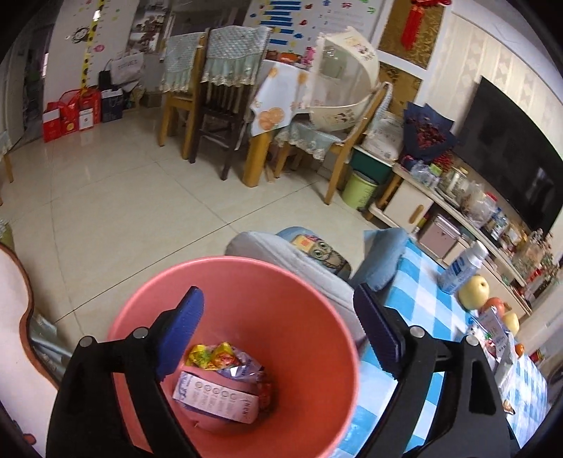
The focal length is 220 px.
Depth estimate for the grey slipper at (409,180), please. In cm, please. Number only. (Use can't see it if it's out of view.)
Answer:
can't see it
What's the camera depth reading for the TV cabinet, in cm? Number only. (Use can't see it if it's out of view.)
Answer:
102.6
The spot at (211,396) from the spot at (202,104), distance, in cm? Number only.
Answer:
144.5
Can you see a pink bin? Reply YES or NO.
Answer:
YES.
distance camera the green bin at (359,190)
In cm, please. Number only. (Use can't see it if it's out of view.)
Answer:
144.6
